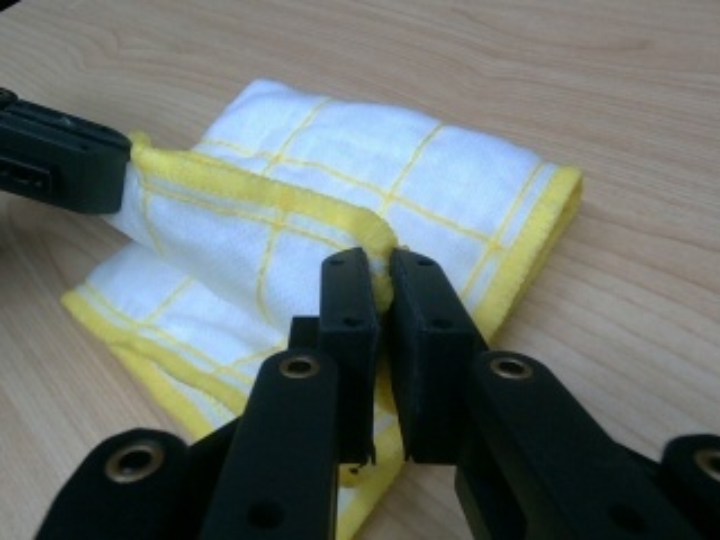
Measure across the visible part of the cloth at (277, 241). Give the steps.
Physical size: about 16.4 cm
Edge pixels: (73, 312), (535, 154)
Size in the image = sqrt((535 - 73)^2 + (312 - 154)^2) = 488 px
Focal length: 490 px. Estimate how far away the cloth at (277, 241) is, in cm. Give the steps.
Depth = focal length * physical size / size in the image = 490 * 16.4 / 488 = 16.5 cm
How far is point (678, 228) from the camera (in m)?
0.151
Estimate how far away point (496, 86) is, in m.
0.212
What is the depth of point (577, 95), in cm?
19.8
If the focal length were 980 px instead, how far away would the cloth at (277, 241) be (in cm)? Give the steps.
Depth = focal length * physical size / size in the image = 980 * 16.4 / 488 = 32.9 cm
